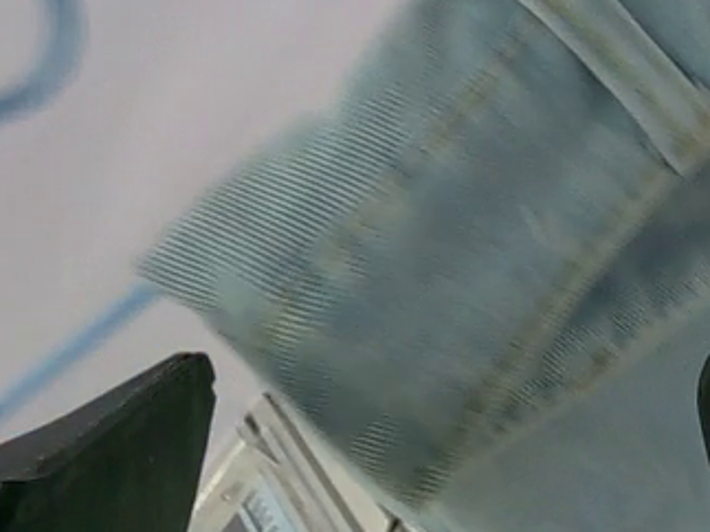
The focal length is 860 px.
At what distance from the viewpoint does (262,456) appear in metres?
0.74

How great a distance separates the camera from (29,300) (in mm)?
601

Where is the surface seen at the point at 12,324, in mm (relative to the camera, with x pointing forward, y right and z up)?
(606, -227, -39)

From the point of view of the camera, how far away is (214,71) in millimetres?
572

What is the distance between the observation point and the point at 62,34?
518 millimetres

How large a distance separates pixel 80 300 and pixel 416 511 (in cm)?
50.5

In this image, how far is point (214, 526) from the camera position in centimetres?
74.9

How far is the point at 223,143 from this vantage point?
1.984 ft

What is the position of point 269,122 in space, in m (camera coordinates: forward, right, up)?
(0.612, -0.058, 0.100)

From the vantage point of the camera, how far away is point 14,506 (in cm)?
9.1

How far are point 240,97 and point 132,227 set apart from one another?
115mm

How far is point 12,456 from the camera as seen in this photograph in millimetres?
105

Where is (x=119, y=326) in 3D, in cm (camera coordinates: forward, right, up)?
(64.5, -16.7, -4.4)

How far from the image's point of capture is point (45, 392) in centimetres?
64.7

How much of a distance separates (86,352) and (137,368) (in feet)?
0.14
